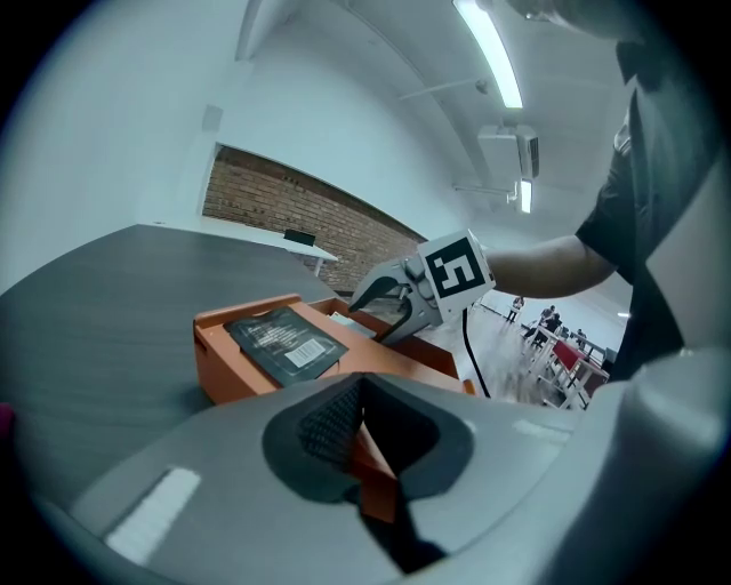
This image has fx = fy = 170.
In camera coordinates, point (456, 217) has a depth of 3.48 m.
Between point (434, 401) and point (388, 301), the object deeper in the scene is point (388, 301).
In the comparison between point (509, 194) and point (417, 368), the closer to the camera is point (417, 368).
From the camera's viewpoint, the closer of point (323, 264) and point (221, 227) is point (221, 227).
